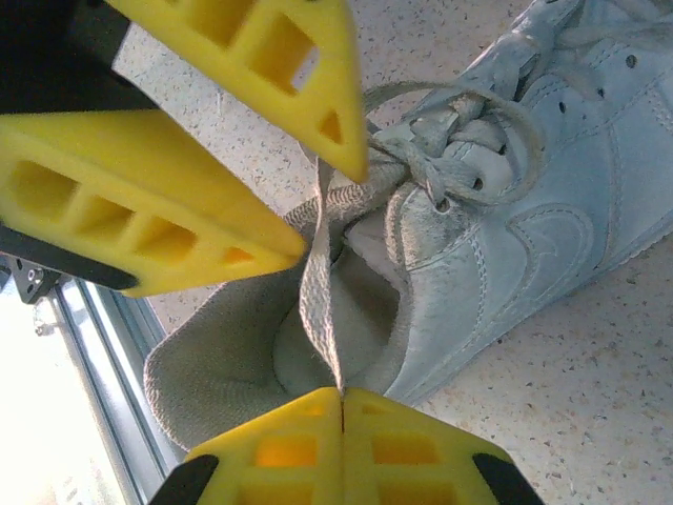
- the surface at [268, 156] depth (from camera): 27.4 centimetres
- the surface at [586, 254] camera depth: 13.5 centimetres
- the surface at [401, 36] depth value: 24.0 centimetres
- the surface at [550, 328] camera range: 18.3 centimetres
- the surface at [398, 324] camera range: 12.4 centimetres
